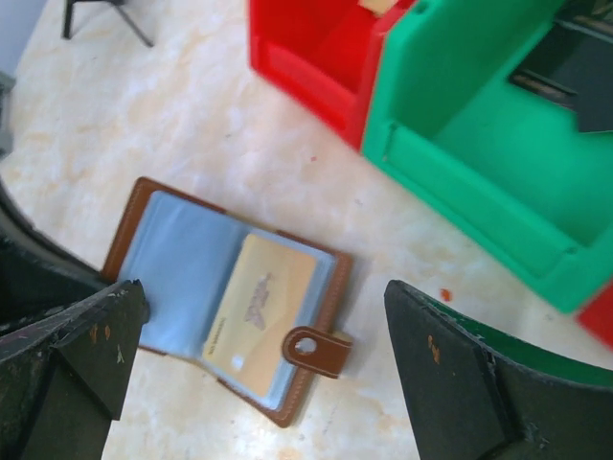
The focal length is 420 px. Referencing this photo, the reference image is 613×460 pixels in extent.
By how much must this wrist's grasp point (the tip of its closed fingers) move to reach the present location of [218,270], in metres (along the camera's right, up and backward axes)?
(-0.039, -0.004, -0.112)

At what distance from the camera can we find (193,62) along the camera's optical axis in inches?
14.69

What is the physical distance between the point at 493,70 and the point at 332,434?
21.5 centimetres

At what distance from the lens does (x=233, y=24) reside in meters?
0.363

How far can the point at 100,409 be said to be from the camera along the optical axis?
0.349 feet

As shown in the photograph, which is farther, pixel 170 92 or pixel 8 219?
pixel 170 92

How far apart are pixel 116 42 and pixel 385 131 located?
39.0 cm

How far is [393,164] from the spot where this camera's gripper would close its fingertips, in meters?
0.103

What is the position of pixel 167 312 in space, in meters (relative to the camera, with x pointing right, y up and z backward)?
(-0.086, -0.051, -0.249)

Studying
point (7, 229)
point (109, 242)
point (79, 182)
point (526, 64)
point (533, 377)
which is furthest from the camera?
point (79, 182)

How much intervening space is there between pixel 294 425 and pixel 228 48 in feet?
0.989

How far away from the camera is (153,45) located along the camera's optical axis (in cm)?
41.3

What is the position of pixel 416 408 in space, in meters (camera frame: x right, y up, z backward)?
(0.031, -0.051, -0.121)

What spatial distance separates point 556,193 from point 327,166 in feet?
0.420

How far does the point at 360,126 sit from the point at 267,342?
131mm

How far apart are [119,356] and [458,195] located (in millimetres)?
151

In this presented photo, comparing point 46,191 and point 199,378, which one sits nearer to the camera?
point 199,378

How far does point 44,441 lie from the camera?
0.263 ft

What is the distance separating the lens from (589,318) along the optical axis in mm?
161

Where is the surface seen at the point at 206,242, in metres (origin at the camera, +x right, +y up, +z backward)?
(-0.062, -0.008, -0.253)

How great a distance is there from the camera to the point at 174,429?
0.873ft

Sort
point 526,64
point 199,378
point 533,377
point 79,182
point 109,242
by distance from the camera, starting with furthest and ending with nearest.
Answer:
point 79,182, point 109,242, point 199,378, point 526,64, point 533,377

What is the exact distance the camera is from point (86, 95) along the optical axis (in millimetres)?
448

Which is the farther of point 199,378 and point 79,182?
point 79,182

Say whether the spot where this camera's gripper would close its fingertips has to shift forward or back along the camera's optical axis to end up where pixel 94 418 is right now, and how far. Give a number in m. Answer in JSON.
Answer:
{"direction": "back", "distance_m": 0.045}

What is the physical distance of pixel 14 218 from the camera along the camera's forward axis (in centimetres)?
20.9

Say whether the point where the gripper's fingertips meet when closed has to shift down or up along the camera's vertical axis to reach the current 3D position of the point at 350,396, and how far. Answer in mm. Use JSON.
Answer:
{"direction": "down", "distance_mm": 68}
